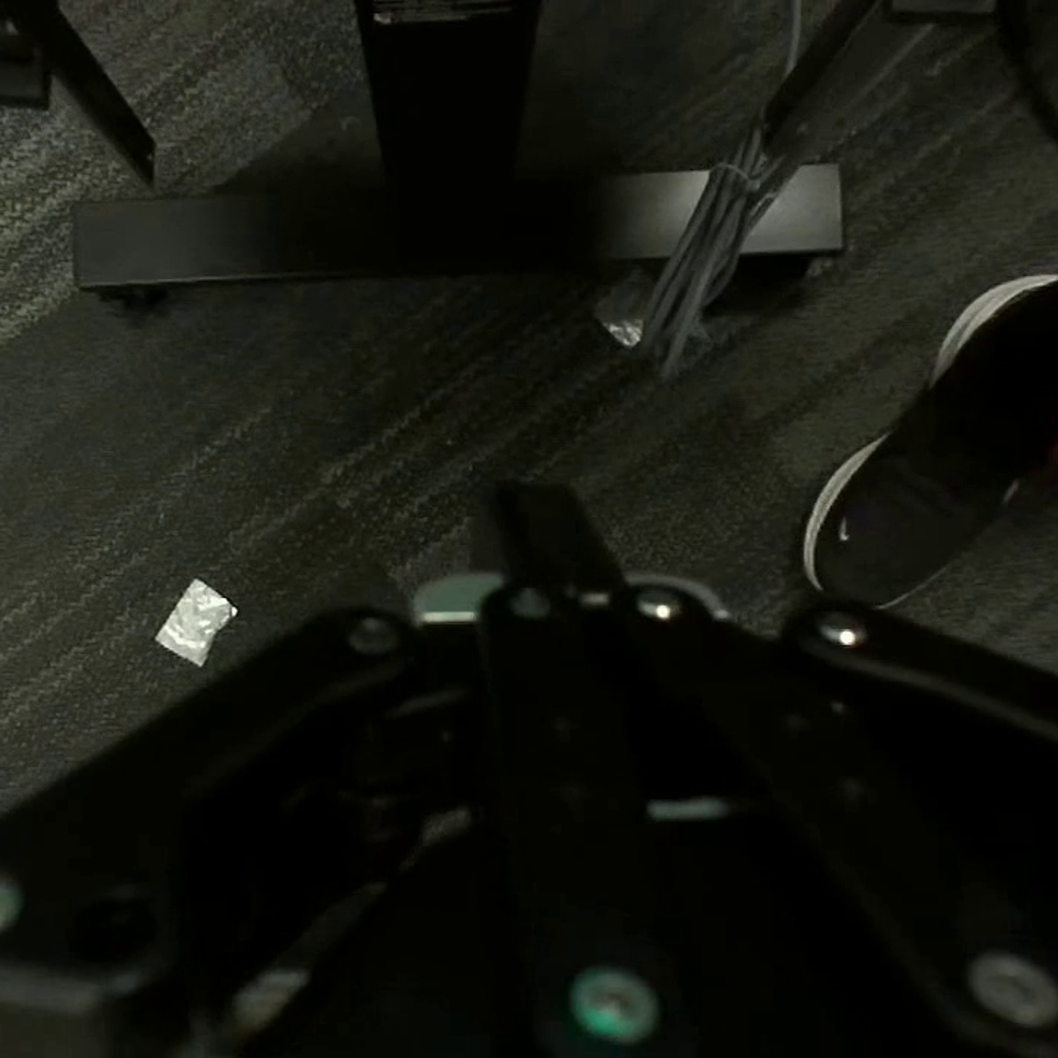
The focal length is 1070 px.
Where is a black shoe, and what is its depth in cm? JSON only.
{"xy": [919, 513], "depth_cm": 85.4}
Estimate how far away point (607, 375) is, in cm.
92.2
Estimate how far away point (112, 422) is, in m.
0.955
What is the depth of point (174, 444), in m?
0.951
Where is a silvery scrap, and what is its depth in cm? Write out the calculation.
Position in the image: (197, 622)
Edge pixels: (176, 655), (216, 592)
Apparent size = √((216 - 176)² + (655 - 592)²) = 75 px
Real size ≈ 6.7 cm
Distance = focal length · real size / apparent size = 1070 · 6.7 / 75 = 95.6 cm
